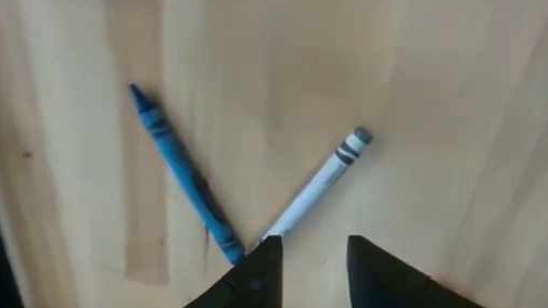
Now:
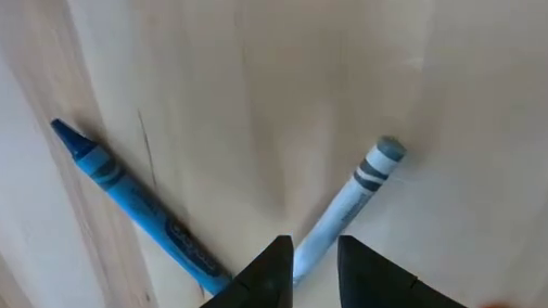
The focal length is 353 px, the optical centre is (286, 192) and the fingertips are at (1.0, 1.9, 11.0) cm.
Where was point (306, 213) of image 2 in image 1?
[299, 176]
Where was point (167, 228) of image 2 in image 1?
[193, 179]
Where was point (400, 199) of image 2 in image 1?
[367, 176]
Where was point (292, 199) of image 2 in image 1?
[288, 163]
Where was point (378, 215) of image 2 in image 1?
[351, 187]
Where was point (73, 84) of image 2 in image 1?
[149, 60]
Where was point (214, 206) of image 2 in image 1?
[230, 165]
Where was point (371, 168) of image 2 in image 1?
[348, 147]
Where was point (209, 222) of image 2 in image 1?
[224, 179]
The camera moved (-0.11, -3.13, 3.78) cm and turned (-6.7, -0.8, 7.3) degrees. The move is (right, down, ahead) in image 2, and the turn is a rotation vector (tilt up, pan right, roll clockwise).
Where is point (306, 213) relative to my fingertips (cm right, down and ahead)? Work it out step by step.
In image 1: (299, 176)
Lens distortion: small
With the camera's turn undone = (299, 176) rotated by (6.7, 0.8, -7.3) degrees = (299, 132)
Shift in y = 132 - 213 = -81 px
Pixels from centre = 132 - 192 = -60 px
Depth = (focal length * move down - pixels from centre * move ahead) / shift = (353 * (-3.13) - (-60) * 3.78) / (-81) = (-1104.89 - (-226.8)) / (-81) = -878.09 / (-81) = 10.8 cm
Right of the camera = (x - centre x) * depth / focal length = (306 - 286) * 10.8 / 353 = 0.6 cm
Down from the camera = (y - centre y) * depth / focal length = (213 - 192) * 10.8 / 353 = 0.6 cm
Offset = (right, down, depth) - fingertips = (0.6, 0.6, 10.8) - (1.0, 1.9, 11.0) = (-0.4, -1.3, -0.2) cm
Between the fingers? maybe
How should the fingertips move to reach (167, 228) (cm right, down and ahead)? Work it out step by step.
In image 1: (193, 179)
Lens distortion: small
With the camera's turn undone = (193, 179) rotated by (6.7, 0.8, -7.3) degrees = (194, 149)
Shift in y = 149 - 228 = -79 px
Pixels from centre = 149 - 192 = -43 px
Depth = (focal length * move down - pixels from centre * move ahead) / shift = (353 * (-3.13) - (-43) * 3.78) / (-79) = (-1104.89 - (-162.54)) / (-79) = -942.35 / (-79) = 11.9 cm
Right of the camera = (x - centre x) * depth / focal length = (167 - 286) * 11.9 / 353 = -4.0 cm
Down from the camera = (y - centre y) * depth / focal length = (228 - 192) * 11.9 / 353 = 1.2 cm
Offset = (right, down, depth) - fingertips = (-4.0, 1.2, 11.9) - (1.0, 1.9, 11.0) = (-5.0, -0.7, 0.9) cm
Between the fingers? no
